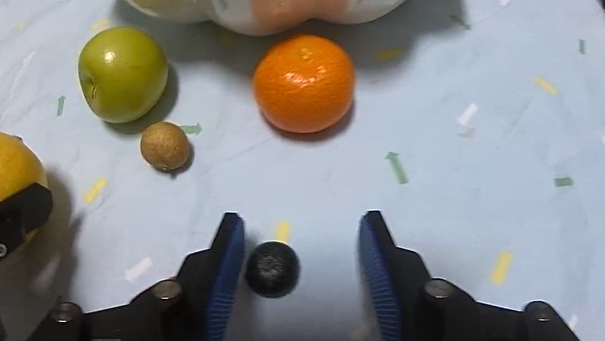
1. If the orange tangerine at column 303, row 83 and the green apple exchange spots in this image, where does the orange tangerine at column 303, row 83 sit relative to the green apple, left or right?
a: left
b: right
a
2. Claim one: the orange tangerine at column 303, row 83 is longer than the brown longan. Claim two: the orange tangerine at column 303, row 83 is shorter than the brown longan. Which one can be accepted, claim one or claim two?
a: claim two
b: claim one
b
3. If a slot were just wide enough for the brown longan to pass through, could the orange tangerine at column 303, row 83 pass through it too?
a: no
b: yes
a
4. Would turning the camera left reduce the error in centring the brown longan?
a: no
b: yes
b
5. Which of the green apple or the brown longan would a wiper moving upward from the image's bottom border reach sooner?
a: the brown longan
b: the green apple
a
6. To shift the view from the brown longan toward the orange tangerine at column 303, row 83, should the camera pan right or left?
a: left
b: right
b
